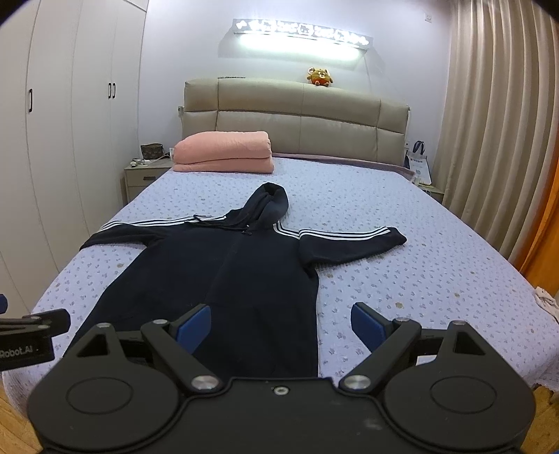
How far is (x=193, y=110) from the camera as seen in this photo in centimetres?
176.0

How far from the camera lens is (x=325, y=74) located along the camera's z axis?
1787 mm

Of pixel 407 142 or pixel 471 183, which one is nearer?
pixel 471 183

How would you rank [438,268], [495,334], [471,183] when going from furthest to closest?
[471,183]
[438,268]
[495,334]

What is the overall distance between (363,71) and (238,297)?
224.9cm

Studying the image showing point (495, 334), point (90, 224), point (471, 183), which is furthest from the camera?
point (471, 183)

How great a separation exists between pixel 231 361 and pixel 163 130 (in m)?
2.250

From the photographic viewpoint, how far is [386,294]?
0.614 meters

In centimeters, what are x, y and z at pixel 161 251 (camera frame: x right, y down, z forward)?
(-33.0, 1.9, 64.7)

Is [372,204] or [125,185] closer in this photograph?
[372,204]

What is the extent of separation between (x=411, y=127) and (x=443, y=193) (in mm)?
708

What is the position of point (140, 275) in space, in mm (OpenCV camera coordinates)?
(-345, 75, 557)

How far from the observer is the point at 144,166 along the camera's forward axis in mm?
1799

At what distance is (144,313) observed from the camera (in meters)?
0.456

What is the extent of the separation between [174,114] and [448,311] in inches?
92.62

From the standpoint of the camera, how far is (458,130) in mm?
1682

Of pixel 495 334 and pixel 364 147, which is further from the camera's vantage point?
pixel 364 147

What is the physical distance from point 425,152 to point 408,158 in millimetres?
221

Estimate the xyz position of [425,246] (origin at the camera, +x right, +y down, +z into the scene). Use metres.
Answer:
(0.537, 0.008, 0.868)

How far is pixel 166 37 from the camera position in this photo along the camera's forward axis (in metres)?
1.542

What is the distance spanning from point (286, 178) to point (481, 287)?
3.672 ft

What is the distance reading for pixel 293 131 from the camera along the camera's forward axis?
74.15 inches

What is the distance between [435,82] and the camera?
1.819 m
